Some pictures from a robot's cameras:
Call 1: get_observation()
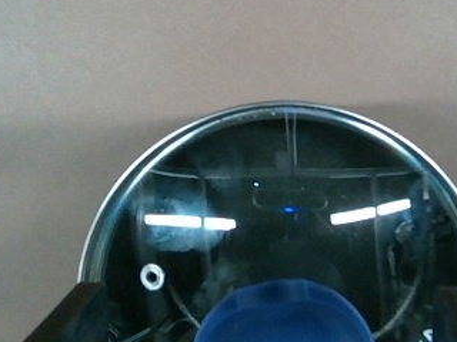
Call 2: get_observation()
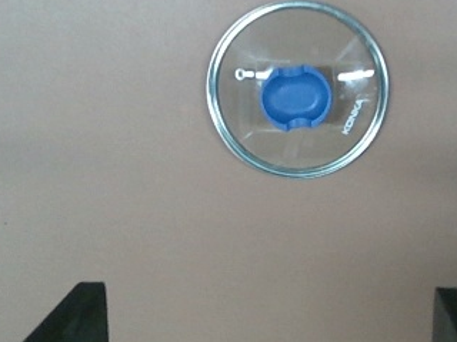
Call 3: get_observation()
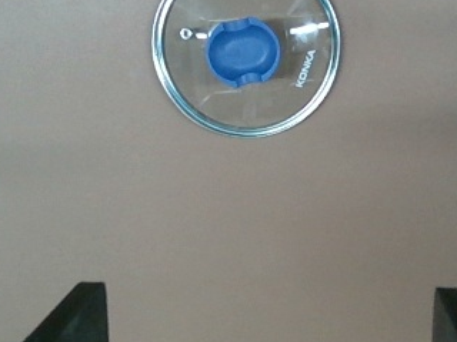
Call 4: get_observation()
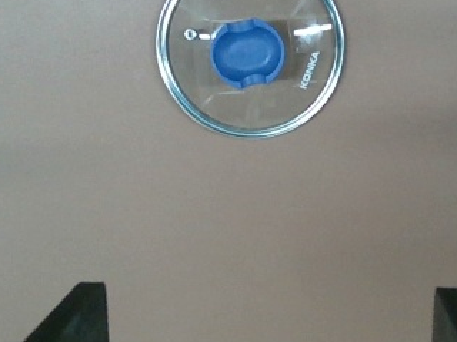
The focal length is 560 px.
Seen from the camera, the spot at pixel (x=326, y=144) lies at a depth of 534 mm.
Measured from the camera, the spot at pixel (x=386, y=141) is 526 mm away.
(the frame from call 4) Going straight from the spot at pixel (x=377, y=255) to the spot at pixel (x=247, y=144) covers 177 mm.
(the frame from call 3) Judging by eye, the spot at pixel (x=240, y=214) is 568 mm from the camera.
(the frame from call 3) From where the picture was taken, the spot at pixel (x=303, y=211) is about 560 mm away.
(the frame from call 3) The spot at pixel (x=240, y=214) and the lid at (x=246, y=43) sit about 187 mm from each other.
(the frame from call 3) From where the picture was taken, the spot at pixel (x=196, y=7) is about 506 mm away.
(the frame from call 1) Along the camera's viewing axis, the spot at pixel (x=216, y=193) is 224 mm out.
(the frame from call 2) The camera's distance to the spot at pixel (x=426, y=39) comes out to 495 mm.
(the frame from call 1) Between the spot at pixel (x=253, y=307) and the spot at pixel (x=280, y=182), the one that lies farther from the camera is the spot at pixel (x=280, y=182).
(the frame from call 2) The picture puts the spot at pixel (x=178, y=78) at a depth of 547 mm.
